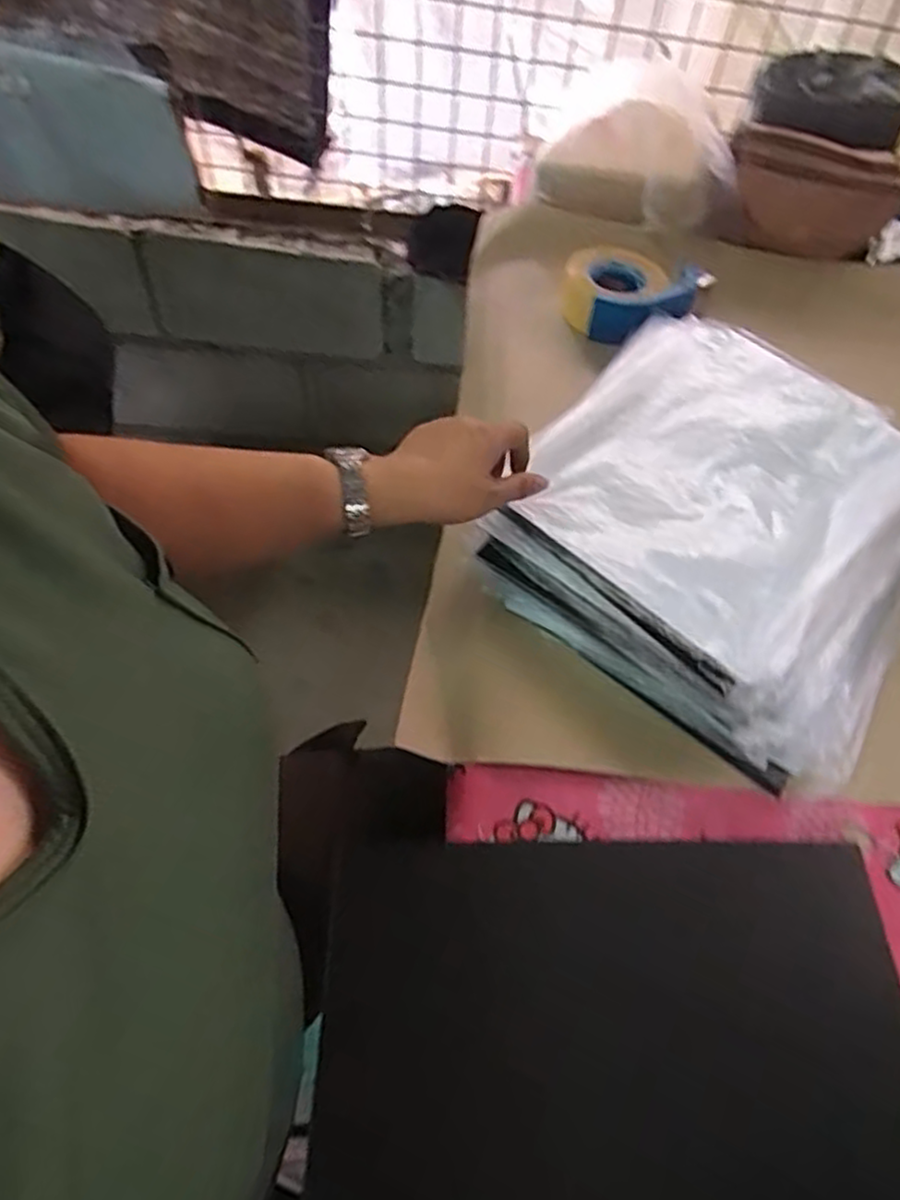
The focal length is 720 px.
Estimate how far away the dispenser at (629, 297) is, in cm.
88.3
